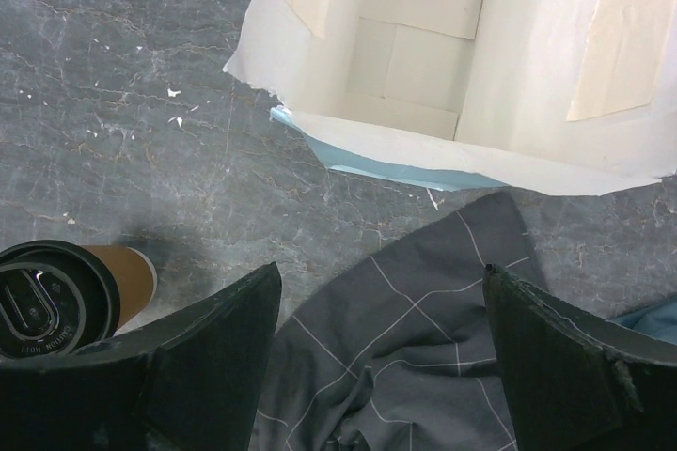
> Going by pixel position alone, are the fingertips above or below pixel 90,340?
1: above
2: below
1
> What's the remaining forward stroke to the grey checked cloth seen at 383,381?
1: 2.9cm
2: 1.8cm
1
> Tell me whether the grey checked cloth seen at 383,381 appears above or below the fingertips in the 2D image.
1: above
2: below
2
